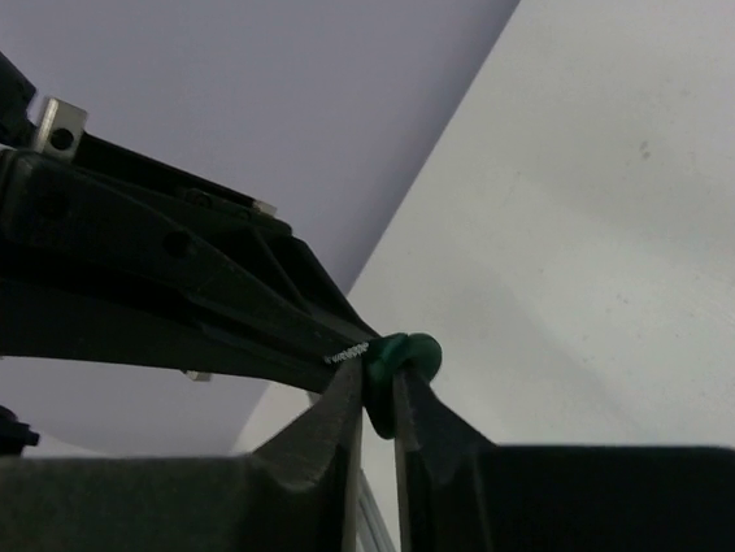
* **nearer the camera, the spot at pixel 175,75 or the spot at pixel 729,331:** spot at pixel 729,331
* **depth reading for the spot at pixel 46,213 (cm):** 13
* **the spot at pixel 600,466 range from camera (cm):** 3
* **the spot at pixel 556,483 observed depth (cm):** 3
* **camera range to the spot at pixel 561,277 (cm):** 46
